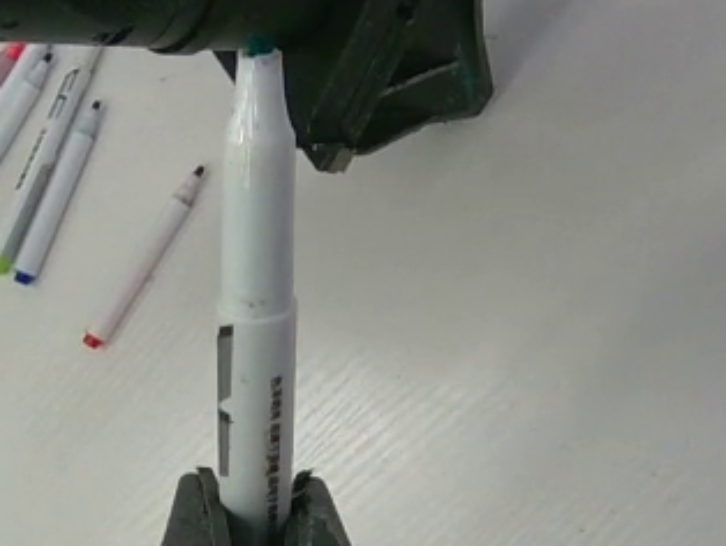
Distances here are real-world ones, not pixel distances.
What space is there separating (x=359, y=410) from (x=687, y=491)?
0.11 metres

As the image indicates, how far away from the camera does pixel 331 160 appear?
26.1 centimetres

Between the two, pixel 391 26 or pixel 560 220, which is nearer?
pixel 391 26

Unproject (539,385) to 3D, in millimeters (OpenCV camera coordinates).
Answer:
(59, 38, 308)

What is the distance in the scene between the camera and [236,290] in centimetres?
10.8

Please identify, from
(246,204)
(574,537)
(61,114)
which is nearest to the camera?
(246,204)

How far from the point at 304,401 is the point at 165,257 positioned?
0.09m

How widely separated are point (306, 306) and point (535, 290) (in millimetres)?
85

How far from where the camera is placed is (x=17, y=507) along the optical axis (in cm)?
36.5

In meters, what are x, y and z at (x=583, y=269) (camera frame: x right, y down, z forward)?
(0.073, 0.000, 0.314)

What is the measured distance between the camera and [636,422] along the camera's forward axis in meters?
0.29

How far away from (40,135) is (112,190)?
4.5cm

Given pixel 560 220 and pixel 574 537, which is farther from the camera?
pixel 560 220

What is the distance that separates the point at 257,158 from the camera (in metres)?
0.10

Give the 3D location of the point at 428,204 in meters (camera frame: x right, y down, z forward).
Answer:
(0.023, -0.024, 0.339)

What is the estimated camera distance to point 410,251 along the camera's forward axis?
0.34 m

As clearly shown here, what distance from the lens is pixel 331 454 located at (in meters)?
0.33

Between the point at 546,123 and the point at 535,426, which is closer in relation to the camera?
the point at 535,426

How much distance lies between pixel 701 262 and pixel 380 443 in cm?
12.1

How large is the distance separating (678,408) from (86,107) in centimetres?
27.5

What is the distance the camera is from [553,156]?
0.33 m

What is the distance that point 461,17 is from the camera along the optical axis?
286 mm

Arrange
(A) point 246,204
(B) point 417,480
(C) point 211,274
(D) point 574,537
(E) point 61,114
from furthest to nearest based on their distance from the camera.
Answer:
(E) point 61,114 → (C) point 211,274 → (B) point 417,480 → (D) point 574,537 → (A) point 246,204
